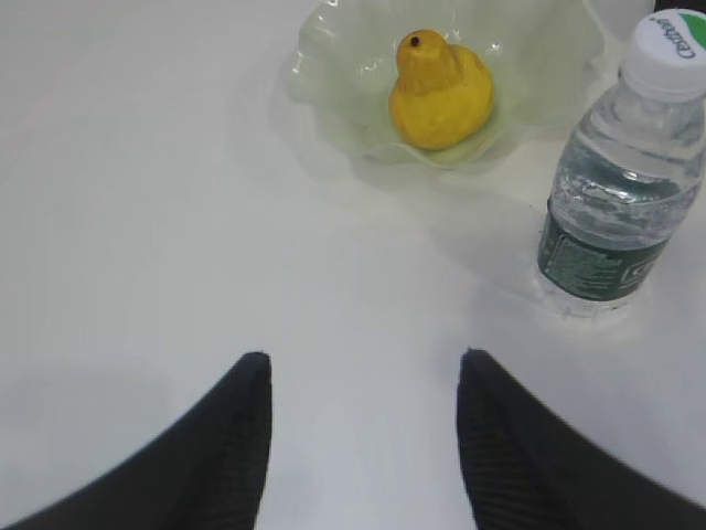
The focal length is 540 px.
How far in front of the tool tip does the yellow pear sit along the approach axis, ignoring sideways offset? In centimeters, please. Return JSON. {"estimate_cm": 27.3}
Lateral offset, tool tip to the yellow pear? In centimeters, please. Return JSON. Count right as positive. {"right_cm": 5.4}
